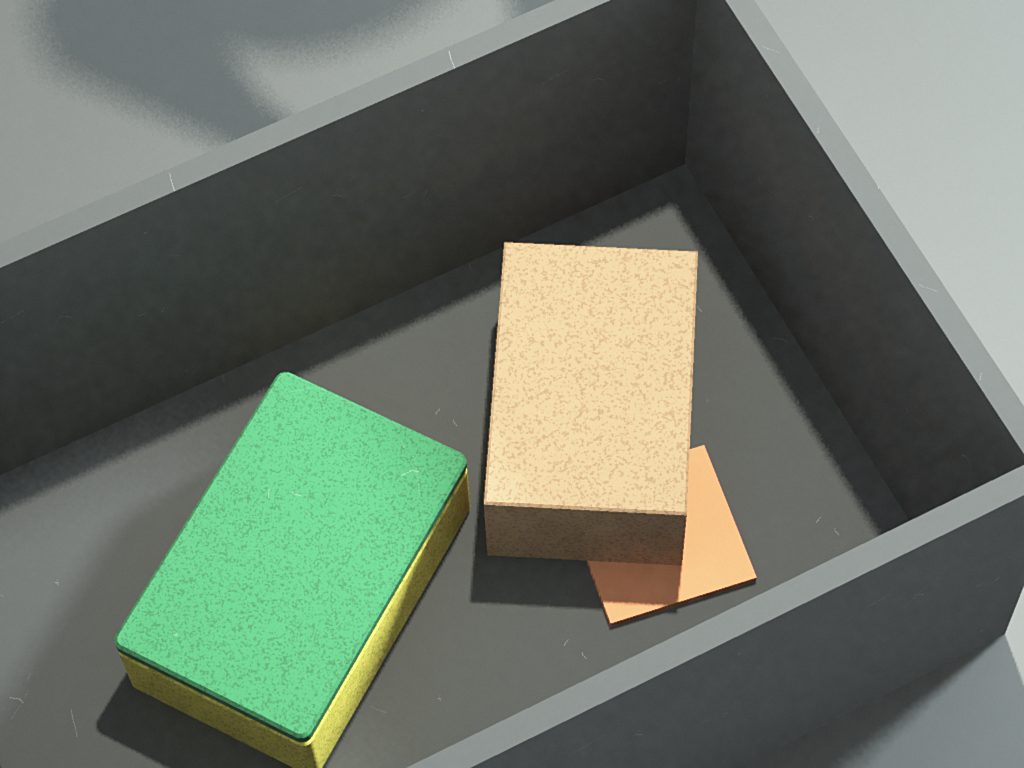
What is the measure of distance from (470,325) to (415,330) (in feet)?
0.059

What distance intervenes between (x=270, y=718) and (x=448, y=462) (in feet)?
0.315

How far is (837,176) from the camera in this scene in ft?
2.543

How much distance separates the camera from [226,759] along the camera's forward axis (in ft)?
2.694

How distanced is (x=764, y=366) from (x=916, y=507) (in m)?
0.072

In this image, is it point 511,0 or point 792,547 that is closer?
point 792,547

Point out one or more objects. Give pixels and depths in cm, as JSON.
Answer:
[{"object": "box", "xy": [591, 404], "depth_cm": 82.3}]

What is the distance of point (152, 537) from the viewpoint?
854 mm

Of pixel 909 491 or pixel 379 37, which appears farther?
pixel 379 37

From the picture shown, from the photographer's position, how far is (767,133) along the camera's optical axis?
0.817 m

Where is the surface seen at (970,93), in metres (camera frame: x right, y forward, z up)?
(0.156, 0.924, 0.099)

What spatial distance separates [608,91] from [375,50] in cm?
12.2

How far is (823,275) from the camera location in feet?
2.708

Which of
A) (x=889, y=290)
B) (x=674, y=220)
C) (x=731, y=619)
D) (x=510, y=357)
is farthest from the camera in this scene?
(x=674, y=220)

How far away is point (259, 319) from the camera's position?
86.0cm

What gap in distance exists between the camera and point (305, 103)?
3.045ft

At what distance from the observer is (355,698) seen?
2.688 feet

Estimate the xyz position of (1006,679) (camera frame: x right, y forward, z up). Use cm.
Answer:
(15.1, 83.0, -9.1)
